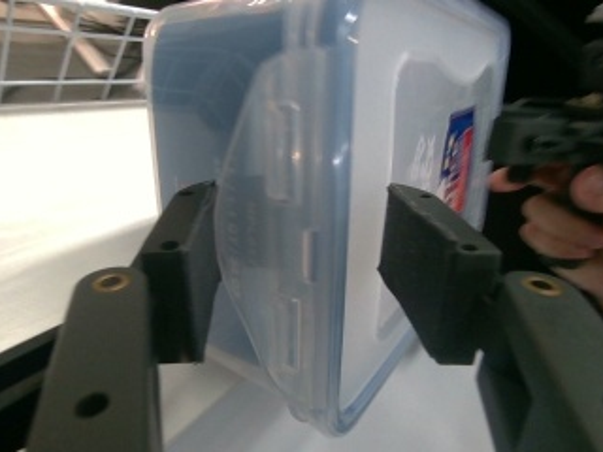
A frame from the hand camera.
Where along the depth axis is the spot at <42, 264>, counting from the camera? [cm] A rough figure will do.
33 cm
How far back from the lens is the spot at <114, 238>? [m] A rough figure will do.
0.39 m
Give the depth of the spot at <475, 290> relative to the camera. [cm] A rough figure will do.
8 cm
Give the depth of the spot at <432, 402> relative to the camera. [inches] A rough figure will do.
20 in
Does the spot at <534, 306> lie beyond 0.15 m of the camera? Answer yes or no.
no
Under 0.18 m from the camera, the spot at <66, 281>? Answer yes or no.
no
